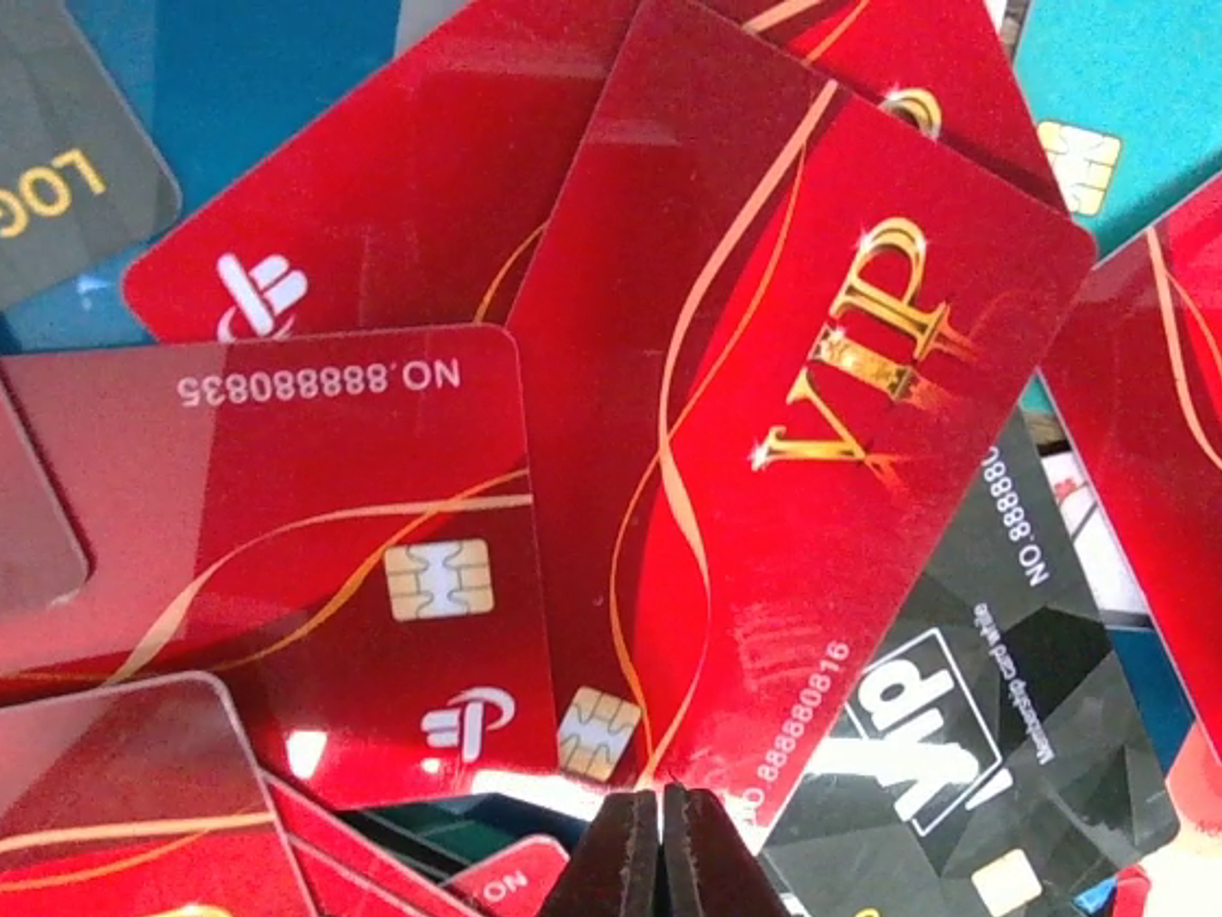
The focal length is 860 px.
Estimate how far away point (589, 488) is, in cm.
9.3
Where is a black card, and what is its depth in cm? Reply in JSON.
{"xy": [59, 179], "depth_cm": 7.6}
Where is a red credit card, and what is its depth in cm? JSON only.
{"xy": [828, 336], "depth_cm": 9.1}
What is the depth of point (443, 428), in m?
0.088
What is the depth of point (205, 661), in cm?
9.2
